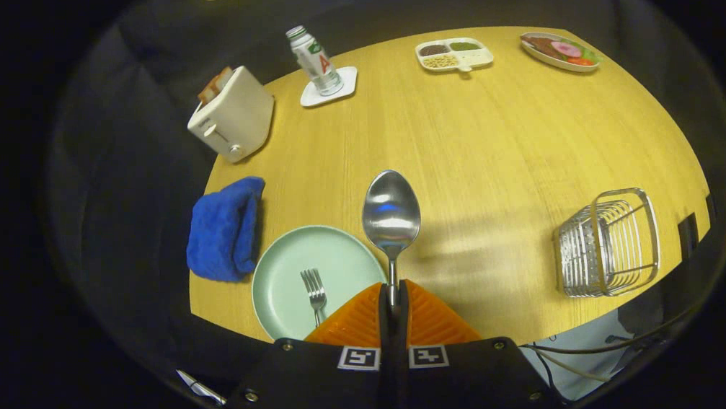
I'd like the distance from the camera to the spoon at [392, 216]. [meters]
Depth: 0.150 meters.
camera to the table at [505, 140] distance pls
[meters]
Estimated at 0.275 meters.
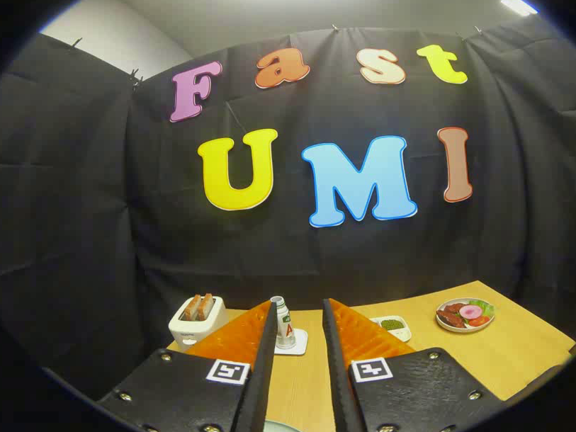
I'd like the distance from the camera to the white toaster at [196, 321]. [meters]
Depth: 0.467 meters.
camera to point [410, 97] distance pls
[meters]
Estimated at 0.567 meters.
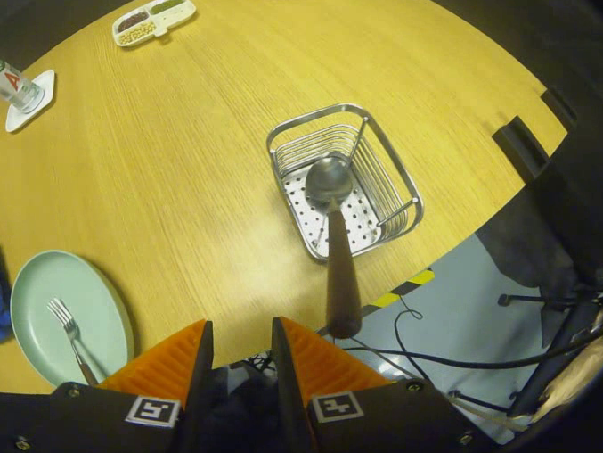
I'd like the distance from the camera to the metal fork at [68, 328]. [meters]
Depth: 0.236 meters.
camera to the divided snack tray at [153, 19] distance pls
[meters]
Estimated at 0.336 meters.
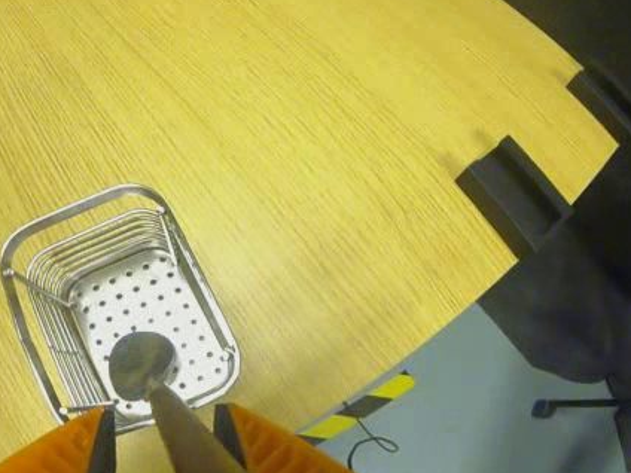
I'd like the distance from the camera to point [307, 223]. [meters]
Depth: 0.302 meters.
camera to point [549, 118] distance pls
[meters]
Estimated at 0.380 meters.
